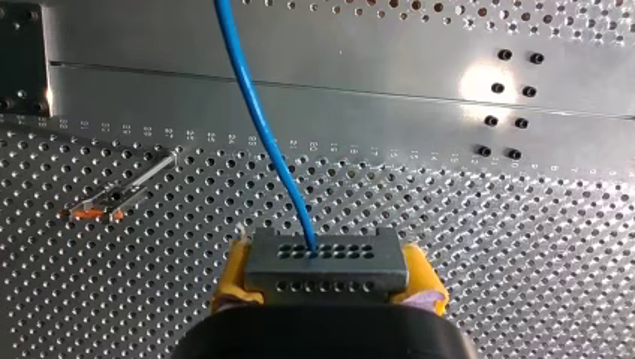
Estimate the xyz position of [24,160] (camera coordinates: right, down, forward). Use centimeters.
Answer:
(-28.8, -3.1, 44.3)

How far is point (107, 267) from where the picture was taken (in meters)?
0.48

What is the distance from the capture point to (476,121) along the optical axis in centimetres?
43.5

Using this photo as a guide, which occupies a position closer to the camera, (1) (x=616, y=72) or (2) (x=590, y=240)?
(1) (x=616, y=72)

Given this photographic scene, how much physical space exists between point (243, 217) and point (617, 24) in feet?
1.30

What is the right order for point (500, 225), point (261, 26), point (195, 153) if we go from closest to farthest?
point (261, 26), point (195, 153), point (500, 225)

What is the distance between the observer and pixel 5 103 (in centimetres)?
42.1

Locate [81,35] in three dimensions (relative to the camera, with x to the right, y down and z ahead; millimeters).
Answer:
(-214, -142, 408)

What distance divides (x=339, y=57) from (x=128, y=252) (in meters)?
0.29

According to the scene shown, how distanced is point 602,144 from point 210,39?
388 millimetres

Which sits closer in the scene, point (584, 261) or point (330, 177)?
point (330, 177)

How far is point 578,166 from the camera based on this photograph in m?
0.45

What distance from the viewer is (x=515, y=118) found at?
0.43m

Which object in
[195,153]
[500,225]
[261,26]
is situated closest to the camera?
[261,26]

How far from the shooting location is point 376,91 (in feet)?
1.40

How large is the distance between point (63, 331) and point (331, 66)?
40.8cm

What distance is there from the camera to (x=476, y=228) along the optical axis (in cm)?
46.9

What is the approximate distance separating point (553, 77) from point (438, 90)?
107 mm

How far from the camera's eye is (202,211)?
1.511ft

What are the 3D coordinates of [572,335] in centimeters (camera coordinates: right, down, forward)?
(28.5, 16.2, 51.0)

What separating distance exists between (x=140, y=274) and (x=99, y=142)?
0.14 metres

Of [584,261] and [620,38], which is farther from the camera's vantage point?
[584,261]

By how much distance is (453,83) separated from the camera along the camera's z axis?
423 millimetres
